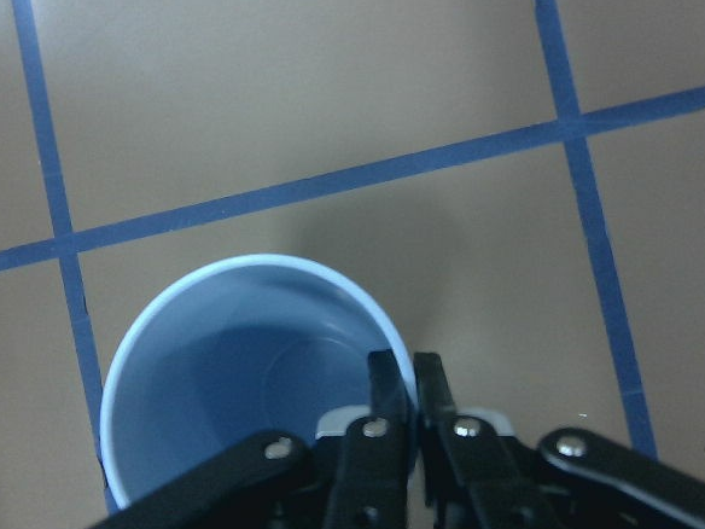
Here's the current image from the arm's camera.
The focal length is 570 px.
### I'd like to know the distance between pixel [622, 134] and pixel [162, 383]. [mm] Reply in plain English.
The distance from pixel [622, 134] to pixel [162, 383] is 207 millimetres.

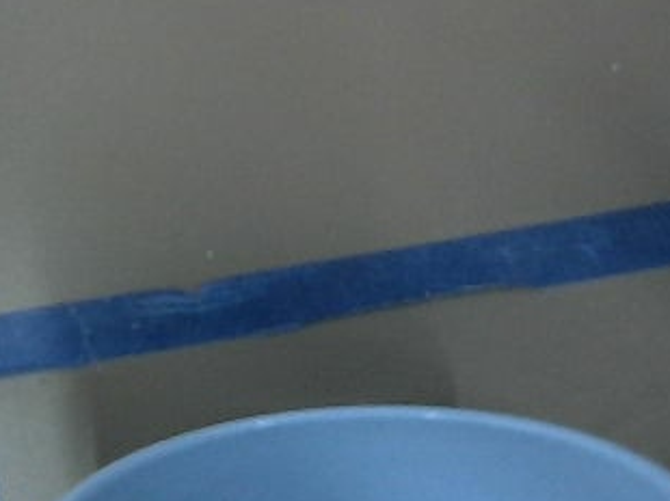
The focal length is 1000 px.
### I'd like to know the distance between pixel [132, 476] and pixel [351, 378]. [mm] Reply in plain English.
The distance from pixel [132, 476] to pixel [351, 378] is 37 millimetres.

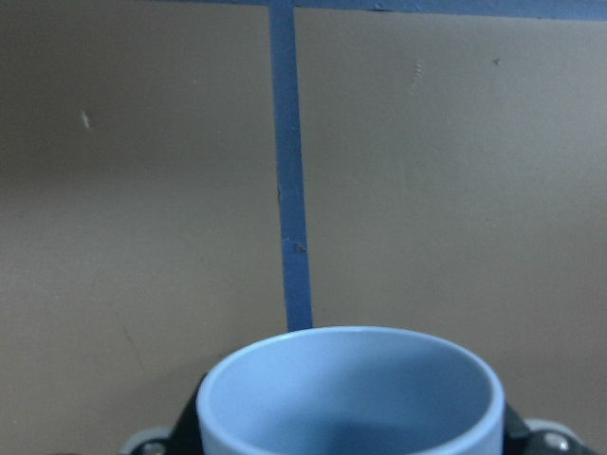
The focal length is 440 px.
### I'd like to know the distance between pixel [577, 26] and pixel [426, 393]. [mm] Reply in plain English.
The distance from pixel [577, 26] to pixel [426, 393] is 174 millimetres.

